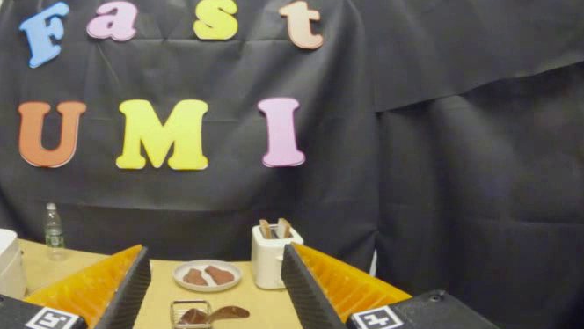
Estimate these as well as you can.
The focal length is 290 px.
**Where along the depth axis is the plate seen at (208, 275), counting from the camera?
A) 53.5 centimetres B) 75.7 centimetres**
B

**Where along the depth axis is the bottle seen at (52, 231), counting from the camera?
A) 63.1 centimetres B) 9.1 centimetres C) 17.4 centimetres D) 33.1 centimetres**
A

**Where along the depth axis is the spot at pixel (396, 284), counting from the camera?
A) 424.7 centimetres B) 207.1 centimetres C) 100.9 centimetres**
C

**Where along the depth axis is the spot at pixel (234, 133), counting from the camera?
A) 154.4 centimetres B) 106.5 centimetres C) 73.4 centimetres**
B

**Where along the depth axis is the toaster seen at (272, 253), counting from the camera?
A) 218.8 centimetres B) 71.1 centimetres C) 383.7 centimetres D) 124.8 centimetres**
B

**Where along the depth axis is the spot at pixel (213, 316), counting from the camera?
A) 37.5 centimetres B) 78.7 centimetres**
A

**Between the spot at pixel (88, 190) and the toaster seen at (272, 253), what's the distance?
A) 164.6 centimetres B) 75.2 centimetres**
B

